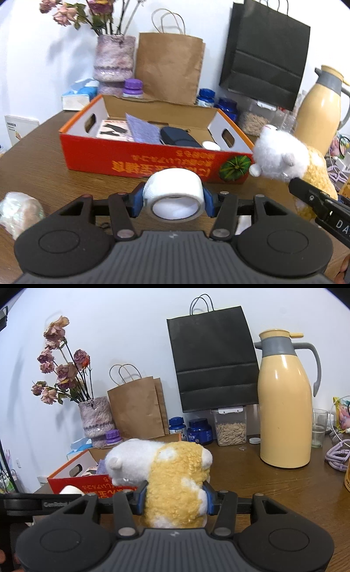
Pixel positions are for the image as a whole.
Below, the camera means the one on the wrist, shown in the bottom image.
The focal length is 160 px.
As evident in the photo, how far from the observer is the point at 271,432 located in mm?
307

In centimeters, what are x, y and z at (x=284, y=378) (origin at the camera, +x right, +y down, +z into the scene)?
(21.7, -13.4, 24.9)

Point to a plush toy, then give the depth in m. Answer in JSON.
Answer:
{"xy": [173, 484], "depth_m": 0.113}

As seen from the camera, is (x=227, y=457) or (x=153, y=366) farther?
(x=153, y=366)

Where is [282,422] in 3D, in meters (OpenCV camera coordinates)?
(0.219, -0.047, 0.281)

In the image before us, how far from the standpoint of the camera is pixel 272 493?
0.24 m

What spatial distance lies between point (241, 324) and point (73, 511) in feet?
1.78

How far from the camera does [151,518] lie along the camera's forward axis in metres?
0.10

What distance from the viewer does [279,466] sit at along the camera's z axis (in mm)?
306

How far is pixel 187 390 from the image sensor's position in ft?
1.51

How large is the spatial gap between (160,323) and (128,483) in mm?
608

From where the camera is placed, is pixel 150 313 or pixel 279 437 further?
pixel 150 313

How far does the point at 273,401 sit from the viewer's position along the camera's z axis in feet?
0.93

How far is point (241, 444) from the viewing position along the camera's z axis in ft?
1.59

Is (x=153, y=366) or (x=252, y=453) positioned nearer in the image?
(x=252, y=453)

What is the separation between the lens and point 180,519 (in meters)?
0.10

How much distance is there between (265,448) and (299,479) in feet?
0.38

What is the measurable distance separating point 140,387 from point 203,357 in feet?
0.77
